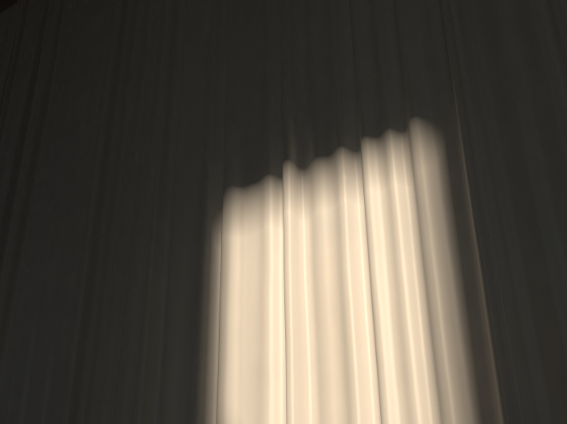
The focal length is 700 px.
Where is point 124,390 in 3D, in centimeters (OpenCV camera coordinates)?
(-125, 139, 536)

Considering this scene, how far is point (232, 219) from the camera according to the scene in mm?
5516

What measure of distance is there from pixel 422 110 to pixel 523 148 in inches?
33.4

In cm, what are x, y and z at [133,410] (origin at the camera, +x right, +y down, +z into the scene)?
(-115, 152, 525)

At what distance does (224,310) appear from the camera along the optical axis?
201 inches

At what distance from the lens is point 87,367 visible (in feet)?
18.6

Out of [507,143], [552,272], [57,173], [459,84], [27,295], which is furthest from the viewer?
[57,173]

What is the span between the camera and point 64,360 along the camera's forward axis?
594cm

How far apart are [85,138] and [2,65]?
2492 mm

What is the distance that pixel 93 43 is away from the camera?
26.3ft

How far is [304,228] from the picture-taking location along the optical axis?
5.17 metres

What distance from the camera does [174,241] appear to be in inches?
227

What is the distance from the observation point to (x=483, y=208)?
4393 millimetres

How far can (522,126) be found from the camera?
4.49 m

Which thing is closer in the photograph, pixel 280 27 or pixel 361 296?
pixel 361 296

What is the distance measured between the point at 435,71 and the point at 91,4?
481 centimetres

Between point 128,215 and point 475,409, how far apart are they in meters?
3.68

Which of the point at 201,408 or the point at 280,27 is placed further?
the point at 280,27

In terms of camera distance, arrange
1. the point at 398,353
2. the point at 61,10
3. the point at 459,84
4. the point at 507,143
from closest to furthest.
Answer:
the point at 398,353, the point at 507,143, the point at 459,84, the point at 61,10

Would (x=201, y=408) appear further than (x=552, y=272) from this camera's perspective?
Yes

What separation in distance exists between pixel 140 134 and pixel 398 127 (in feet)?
9.01

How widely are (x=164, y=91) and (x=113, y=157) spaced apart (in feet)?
2.59

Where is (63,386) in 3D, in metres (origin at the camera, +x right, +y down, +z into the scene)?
(-1.86, 1.48, 5.82)
